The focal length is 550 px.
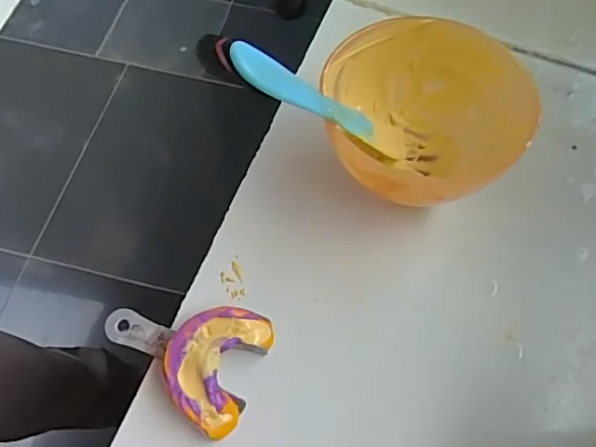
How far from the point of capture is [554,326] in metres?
0.335

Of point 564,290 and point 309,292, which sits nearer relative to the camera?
point 564,290

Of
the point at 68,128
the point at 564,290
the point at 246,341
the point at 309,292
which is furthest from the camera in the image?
the point at 68,128

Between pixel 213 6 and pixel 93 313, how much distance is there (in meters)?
0.925

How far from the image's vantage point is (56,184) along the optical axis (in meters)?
1.318

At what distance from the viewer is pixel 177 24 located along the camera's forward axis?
5.120 ft

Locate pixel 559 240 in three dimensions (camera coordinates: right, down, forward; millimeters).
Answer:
(174, 11, 363)

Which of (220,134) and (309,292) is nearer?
(309,292)

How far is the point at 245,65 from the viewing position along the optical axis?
9.26 inches

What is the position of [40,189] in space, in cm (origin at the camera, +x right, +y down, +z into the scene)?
(-61.8, -8.2, 131.3)

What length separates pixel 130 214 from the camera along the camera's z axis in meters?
1.515

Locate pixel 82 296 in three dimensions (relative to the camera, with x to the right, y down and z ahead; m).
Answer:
(-0.486, 0.165, 1.233)

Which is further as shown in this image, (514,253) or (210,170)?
(210,170)

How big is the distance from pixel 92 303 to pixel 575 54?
3.585 feet

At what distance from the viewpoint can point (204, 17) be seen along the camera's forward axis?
157.2 cm

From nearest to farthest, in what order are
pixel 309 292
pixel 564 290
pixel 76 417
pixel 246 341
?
pixel 246 341
pixel 564 290
pixel 309 292
pixel 76 417

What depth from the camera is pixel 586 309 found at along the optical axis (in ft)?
1.109

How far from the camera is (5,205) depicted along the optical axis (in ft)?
4.239

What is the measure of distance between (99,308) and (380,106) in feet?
3.370

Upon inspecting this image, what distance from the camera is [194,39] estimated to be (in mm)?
1537

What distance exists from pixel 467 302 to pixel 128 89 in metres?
1.292

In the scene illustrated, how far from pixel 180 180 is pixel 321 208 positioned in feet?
3.698

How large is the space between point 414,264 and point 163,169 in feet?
3.916
